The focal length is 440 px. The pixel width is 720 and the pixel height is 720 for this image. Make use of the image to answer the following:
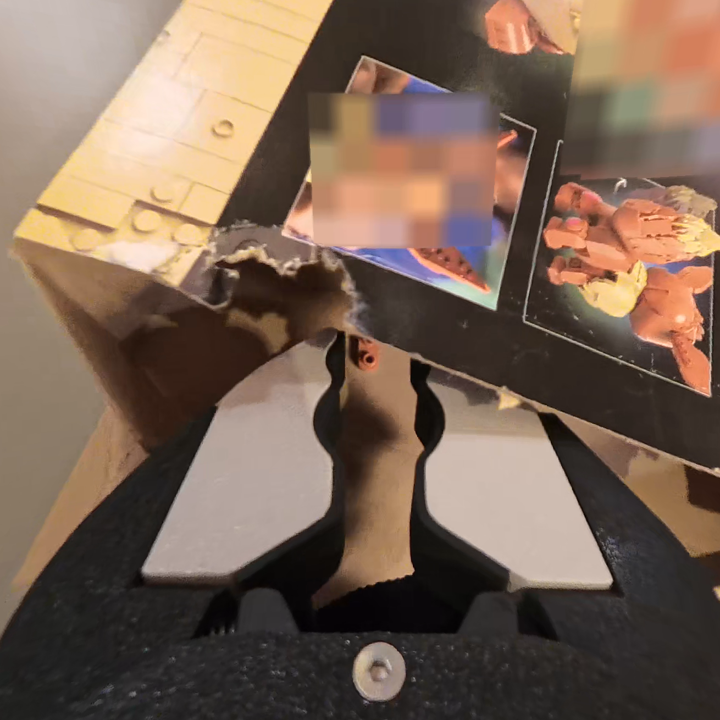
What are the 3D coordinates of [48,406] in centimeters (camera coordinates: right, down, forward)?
(-10.1, 1.6, 15.0)

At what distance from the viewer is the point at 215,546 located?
68 millimetres

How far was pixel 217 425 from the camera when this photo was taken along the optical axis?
0.091 m

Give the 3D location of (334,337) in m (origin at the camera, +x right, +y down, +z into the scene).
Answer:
(-0.006, -0.005, 0.117)

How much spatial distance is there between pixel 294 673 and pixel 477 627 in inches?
0.92

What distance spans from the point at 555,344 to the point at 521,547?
0.150 feet

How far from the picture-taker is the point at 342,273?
0.292ft

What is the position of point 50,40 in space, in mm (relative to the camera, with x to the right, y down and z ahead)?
(-126, -131, 190)

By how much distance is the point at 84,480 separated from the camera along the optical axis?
0.142 meters

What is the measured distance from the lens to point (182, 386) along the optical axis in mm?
134

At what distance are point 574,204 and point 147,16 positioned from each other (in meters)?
0.207

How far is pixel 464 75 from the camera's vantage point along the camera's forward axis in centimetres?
11.3

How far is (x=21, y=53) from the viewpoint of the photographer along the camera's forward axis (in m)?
0.186

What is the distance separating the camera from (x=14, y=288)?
0.522ft

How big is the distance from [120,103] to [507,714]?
12.5 centimetres

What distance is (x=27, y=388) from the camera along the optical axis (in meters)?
0.150
